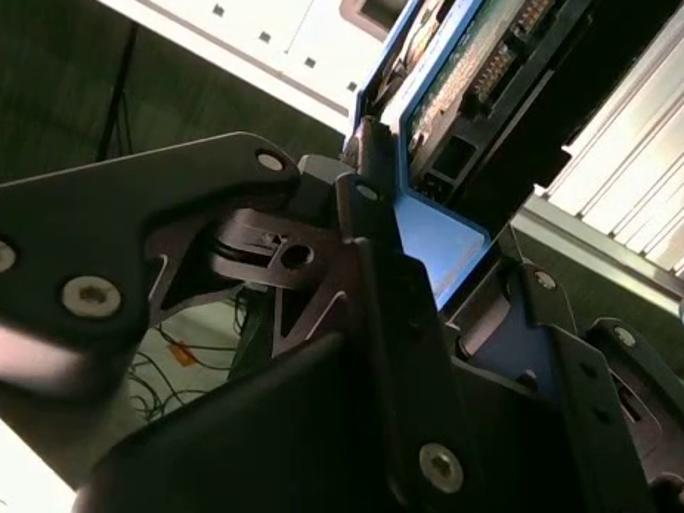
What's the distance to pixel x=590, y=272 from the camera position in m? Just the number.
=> 1.501
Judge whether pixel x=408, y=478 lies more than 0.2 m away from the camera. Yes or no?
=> No.
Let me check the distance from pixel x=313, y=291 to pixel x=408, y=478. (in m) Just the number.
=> 0.059
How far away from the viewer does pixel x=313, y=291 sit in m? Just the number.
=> 0.121
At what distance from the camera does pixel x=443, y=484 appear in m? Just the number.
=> 0.068
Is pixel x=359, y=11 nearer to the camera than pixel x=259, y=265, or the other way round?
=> pixel x=259, y=265
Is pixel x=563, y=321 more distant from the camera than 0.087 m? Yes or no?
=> Yes.
